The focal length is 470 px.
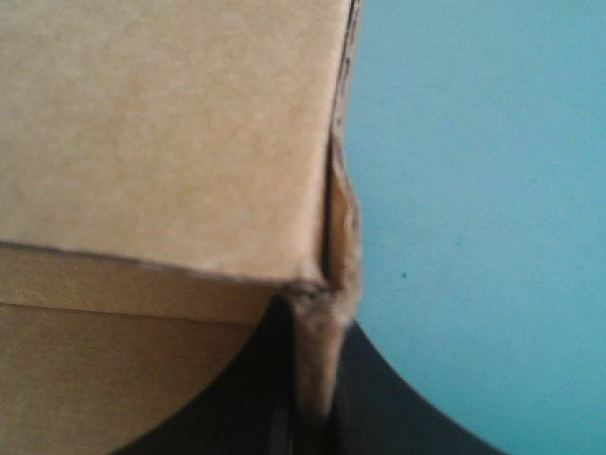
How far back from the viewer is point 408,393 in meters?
0.077

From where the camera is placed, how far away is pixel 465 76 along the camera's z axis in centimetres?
26.2

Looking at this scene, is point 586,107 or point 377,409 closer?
point 377,409

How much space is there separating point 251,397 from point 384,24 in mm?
234

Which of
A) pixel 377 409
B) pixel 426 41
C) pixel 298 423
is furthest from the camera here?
pixel 426 41

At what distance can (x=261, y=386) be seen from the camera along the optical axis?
78mm

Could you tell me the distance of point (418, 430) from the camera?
0.065 m

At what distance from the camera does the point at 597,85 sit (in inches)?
10.49

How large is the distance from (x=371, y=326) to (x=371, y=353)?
177 millimetres

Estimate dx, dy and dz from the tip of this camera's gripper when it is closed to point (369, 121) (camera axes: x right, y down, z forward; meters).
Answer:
(0.036, -0.079, 0.139)

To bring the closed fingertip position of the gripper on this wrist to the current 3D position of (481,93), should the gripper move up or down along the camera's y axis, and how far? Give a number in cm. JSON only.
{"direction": "up", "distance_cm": 9.5}

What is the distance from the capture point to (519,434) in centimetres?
27.0

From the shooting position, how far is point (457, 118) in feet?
0.862

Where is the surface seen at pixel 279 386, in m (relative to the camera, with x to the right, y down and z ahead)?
(-0.004, 0.030, 0.078)

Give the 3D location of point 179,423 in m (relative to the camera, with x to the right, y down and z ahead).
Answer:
(-0.017, 0.031, 0.066)

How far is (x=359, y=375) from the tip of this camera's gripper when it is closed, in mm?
42

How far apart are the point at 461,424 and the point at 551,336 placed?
7.2 cm

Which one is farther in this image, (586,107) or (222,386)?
(586,107)

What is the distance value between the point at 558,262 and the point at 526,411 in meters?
0.087

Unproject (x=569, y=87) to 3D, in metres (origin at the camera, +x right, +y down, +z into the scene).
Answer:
(0.150, -0.066, 0.266)

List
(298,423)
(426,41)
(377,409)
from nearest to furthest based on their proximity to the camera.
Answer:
(377,409), (298,423), (426,41)

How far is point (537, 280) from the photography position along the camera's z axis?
0.878 ft

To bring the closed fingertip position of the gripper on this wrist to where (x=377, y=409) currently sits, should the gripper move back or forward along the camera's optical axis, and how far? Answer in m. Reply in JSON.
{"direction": "back", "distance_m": 0.051}

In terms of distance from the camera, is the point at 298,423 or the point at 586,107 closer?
the point at 298,423

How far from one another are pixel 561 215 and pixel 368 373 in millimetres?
230

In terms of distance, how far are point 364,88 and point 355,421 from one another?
0.713ft

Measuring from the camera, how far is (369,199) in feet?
0.860
